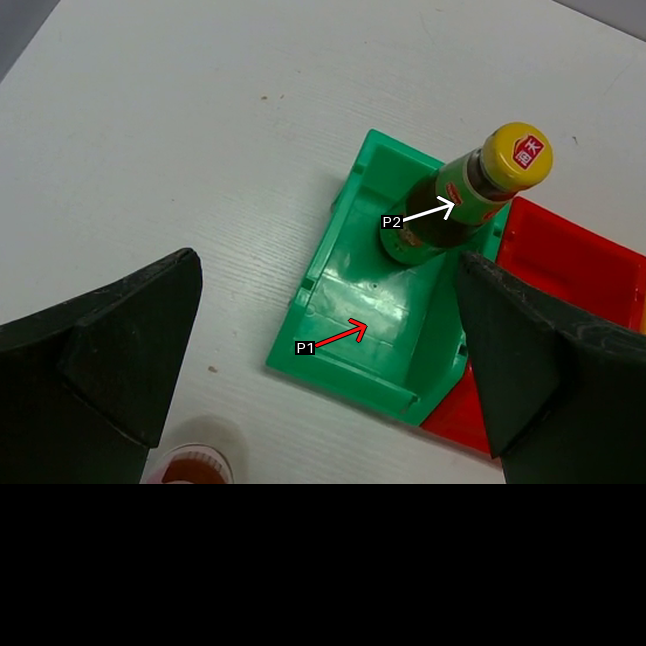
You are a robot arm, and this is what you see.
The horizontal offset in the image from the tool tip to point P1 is 2.2 centimeters to the right.
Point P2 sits 13.6 centimeters from the gripper's fingertips.
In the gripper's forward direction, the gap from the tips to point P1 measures 7.9 centimeters.
